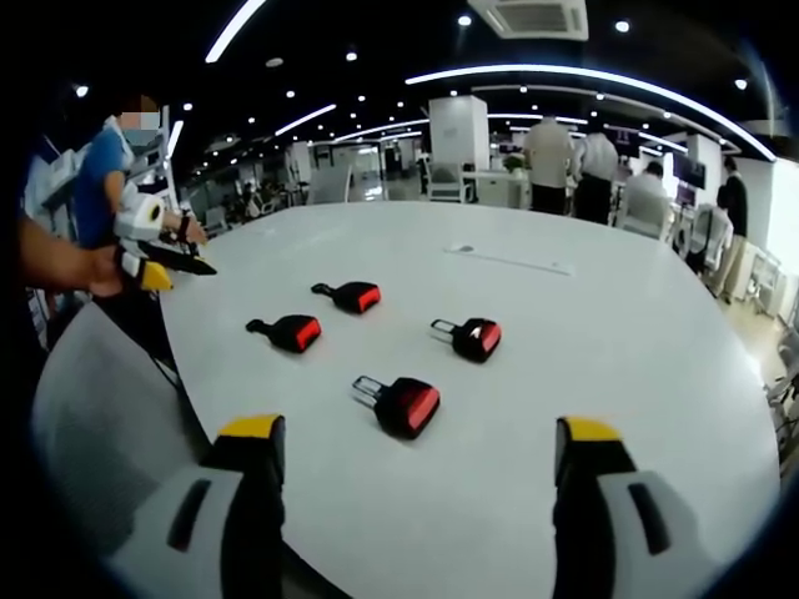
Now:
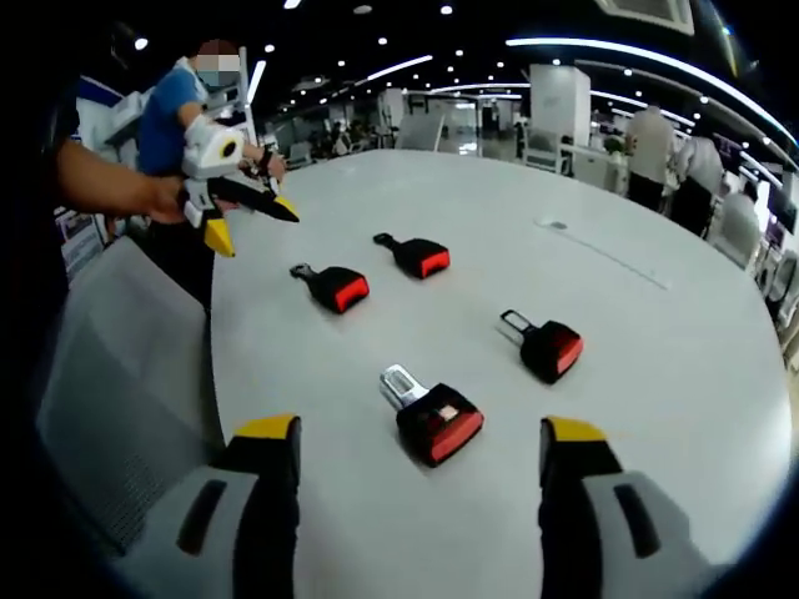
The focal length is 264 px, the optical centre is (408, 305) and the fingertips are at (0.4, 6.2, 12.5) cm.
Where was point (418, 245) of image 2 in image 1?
[352, 287]
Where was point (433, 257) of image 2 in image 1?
[367, 294]
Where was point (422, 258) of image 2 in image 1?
[358, 296]
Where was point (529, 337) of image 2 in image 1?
[457, 334]
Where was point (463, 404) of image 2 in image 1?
[422, 387]
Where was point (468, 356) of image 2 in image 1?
[413, 358]
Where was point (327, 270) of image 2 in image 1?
[280, 320]
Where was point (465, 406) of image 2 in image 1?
[424, 387]
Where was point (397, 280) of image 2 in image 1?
[340, 318]
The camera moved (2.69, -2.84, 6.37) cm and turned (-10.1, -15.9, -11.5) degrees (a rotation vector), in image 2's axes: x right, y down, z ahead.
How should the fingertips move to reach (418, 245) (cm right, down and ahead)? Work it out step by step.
In image 1: (352, 287)
Lens distortion: too large to triangulate
Estimated depth ~ 34.7 cm
Right of the camera ~ 1.3 cm
Down from the camera ~ -8.1 cm
From the fingertips = (right, down, depth) - fingertips = (1.3, -8.1, 34.7) - (0.4, 6.2, 12.5) = (0.9, -14.3, 22.2) cm
Is that point where the fingertips would close? no
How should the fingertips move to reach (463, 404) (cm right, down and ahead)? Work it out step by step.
In image 1: (422, 387)
Lens distortion: too large to triangulate
Estimated depth ~ 16.6 cm
Right of the camera ~ 3.7 cm
Down from the camera ~ 6.7 cm
From the fingertips = (right, down, depth) - fingertips = (3.7, 6.7, 16.6) - (0.4, 6.2, 12.5) = (3.3, 0.5, 4.1) cm
Is that point where the fingertips would close? no
